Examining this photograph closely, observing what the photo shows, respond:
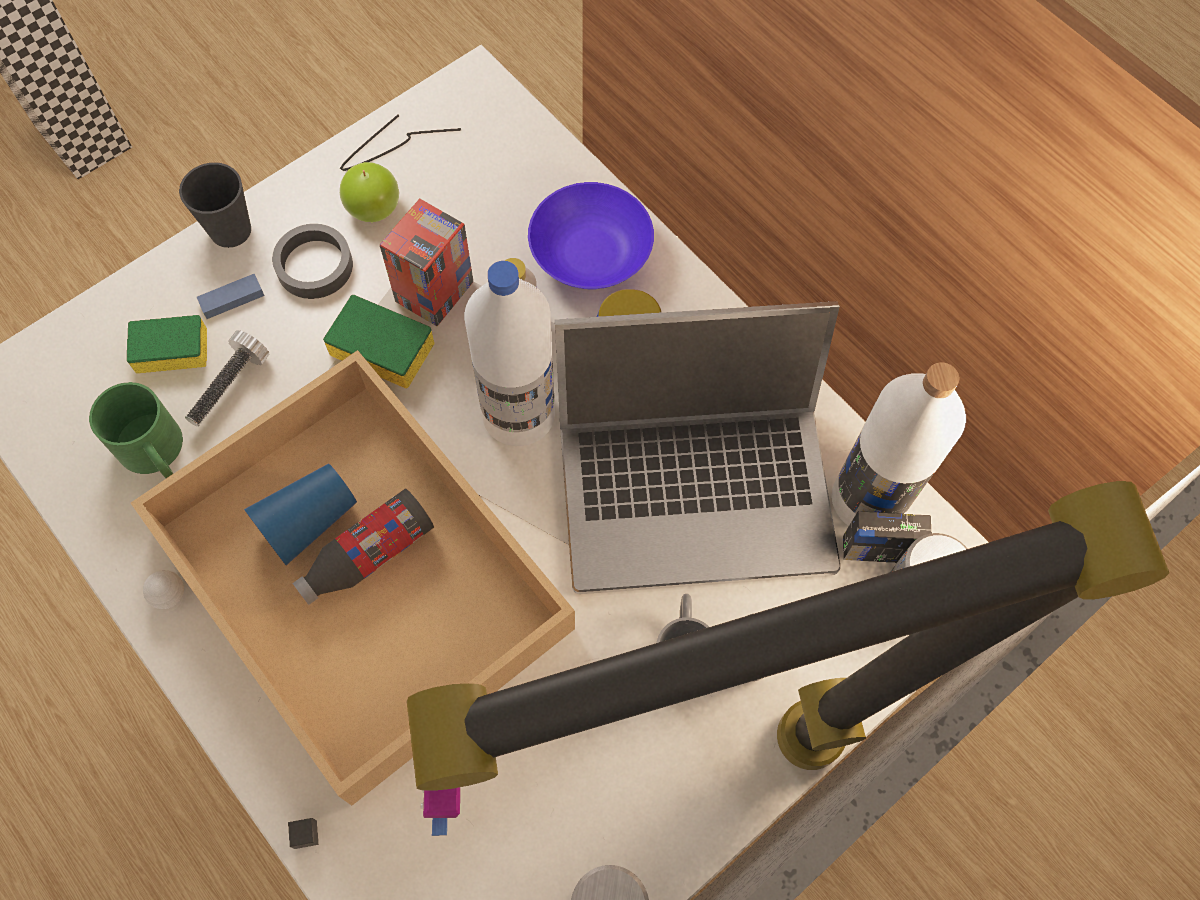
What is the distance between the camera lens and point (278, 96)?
8.367 ft

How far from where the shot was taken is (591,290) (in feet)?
4.913

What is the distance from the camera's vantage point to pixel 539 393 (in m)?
1.305

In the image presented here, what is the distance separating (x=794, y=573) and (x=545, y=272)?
49.6 centimetres

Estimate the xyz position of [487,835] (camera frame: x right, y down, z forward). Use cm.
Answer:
(-11.7, 40.1, 123.2)

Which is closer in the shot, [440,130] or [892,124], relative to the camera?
[892,124]

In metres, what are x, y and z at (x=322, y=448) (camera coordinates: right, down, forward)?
(-0.328, -0.002, 1.400)

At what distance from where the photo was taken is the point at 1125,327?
1261 millimetres

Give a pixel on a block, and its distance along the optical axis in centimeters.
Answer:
[230,296], 146.8 centimeters

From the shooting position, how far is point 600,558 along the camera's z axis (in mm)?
1341

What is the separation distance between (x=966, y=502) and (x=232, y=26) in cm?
190.6

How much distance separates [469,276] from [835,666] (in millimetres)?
643

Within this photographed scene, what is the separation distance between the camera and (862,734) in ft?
3.731

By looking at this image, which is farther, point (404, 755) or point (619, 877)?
point (404, 755)

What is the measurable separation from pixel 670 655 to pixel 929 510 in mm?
719

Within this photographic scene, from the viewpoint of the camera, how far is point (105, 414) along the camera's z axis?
4.459ft

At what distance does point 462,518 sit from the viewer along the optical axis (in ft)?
4.485

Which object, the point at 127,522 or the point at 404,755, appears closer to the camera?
the point at 404,755
